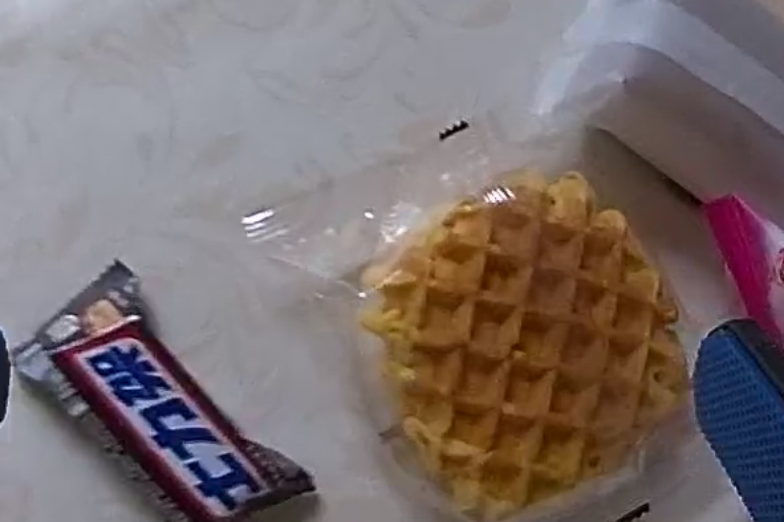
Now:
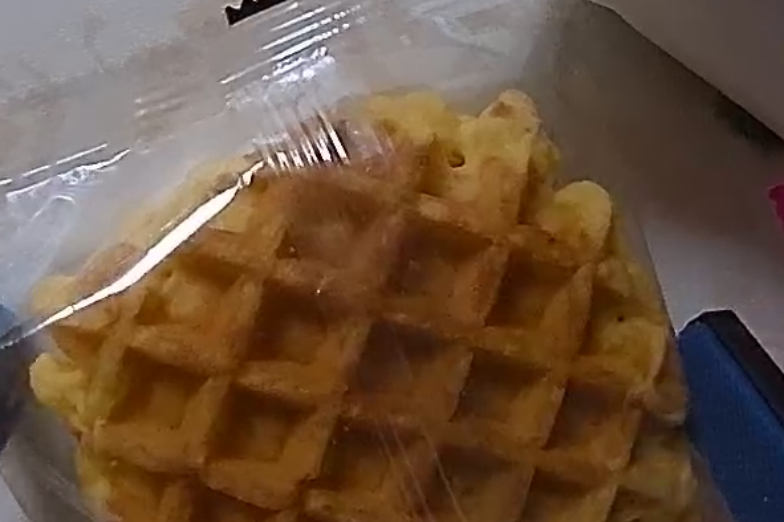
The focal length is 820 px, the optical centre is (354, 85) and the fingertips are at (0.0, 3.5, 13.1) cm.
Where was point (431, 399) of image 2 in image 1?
[560, 303]
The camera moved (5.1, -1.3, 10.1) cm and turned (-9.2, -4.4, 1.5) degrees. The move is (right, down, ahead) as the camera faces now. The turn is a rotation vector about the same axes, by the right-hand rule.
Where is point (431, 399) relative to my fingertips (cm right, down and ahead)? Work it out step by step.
In image 1: (560, 303)
Lens distortion: large, but it mostly cancels out here
Corrected for the turn = (560, 303) rotated by (9.2, 4.4, -1.5) degrees = (625, 164)
Disparity in y = 164 - 399 = -235 px
Pixels from centre = 164 - 85 = 79 px
Depth = (focal length * move down - pixels from centre * move ahead) / disparity = (820 * (-1.3) - 79 * 10.1) / (-235) = (-1066 - 797.9) / (-235) = -1863.9 / (-235) = 7.9 cm
Right of the camera: about 0.8 cm
Down from the camera: about 3.2 cm
Offset = (right, down, depth) - fingertips = (0.8, 3.2, 7.9) - (0.0, 3.5, 13.1) = (0.8, -0.3, -5.2) cm
Between the fingers? maybe
